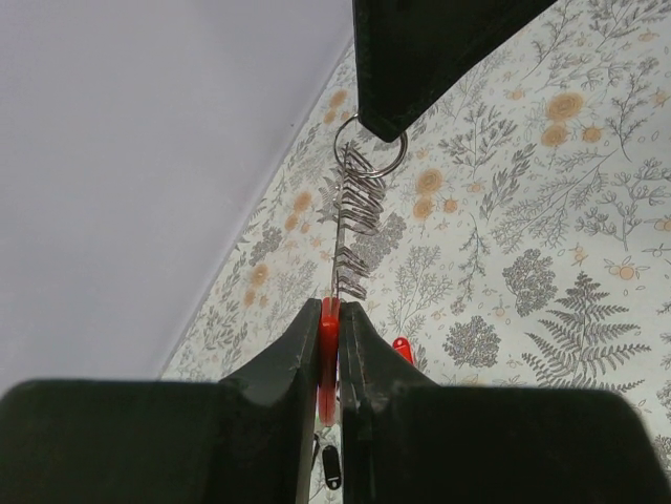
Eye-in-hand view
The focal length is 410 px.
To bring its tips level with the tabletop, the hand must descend 32.9cm.
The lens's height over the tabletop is 44.1cm.
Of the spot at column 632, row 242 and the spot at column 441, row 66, the spot at column 632, row 242 is lower.
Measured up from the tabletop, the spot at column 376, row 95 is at 37.1cm.
